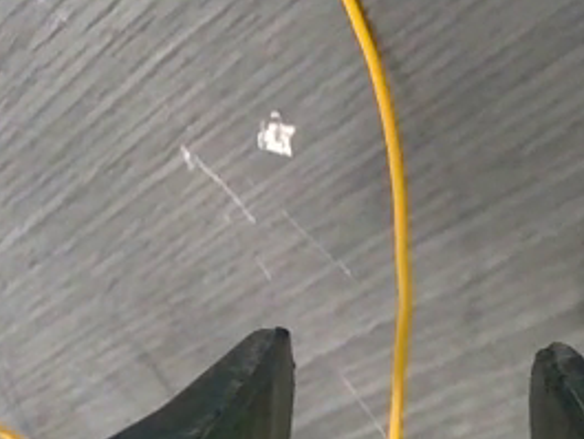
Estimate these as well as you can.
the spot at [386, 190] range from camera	161 mm
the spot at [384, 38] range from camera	150 mm
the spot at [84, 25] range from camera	179 mm
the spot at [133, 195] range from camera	190 mm
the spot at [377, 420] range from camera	183 mm
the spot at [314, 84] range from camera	160 mm
